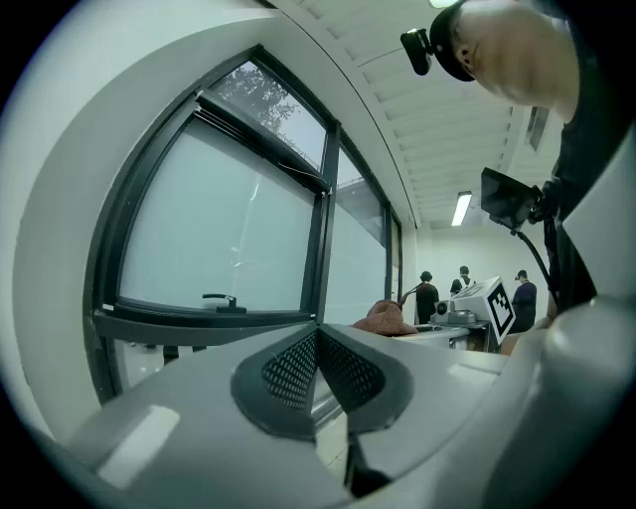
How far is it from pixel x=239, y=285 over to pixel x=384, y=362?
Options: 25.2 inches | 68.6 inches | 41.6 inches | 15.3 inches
25.2 inches
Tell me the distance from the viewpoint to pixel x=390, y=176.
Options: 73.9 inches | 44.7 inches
73.9 inches
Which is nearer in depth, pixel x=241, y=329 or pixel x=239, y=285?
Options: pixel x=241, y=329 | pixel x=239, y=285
pixel x=241, y=329
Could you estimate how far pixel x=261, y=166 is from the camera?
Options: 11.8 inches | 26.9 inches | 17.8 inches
26.9 inches
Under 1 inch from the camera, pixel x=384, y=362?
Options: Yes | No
No
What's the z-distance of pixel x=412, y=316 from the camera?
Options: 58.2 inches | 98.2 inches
98.2 inches
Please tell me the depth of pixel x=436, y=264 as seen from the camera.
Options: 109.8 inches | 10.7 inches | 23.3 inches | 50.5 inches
109.8 inches
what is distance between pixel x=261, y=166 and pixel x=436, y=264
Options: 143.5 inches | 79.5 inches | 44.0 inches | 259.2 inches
143.5 inches
